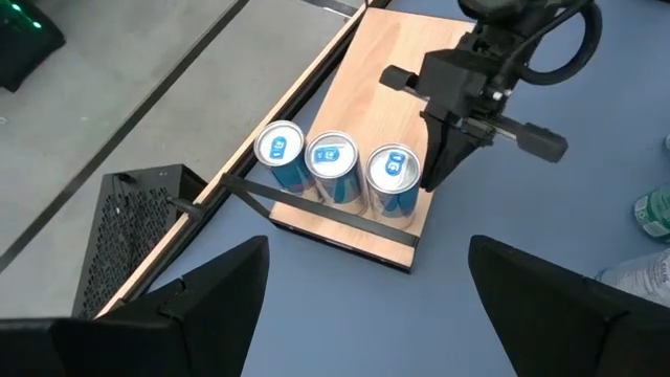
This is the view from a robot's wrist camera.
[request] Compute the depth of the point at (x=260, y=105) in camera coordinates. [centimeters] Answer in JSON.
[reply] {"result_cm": 160.6}
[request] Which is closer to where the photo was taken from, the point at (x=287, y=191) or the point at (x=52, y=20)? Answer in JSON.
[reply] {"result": "point at (x=287, y=191)"}
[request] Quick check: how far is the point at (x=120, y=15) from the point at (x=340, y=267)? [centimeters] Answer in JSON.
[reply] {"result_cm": 233.8}
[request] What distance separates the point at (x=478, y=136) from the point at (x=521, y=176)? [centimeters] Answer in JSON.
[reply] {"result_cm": 20.7}
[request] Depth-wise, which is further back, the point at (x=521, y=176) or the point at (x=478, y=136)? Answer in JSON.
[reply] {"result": "point at (x=521, y=176)"}
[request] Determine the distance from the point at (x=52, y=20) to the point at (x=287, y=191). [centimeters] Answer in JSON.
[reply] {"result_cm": 264.5}
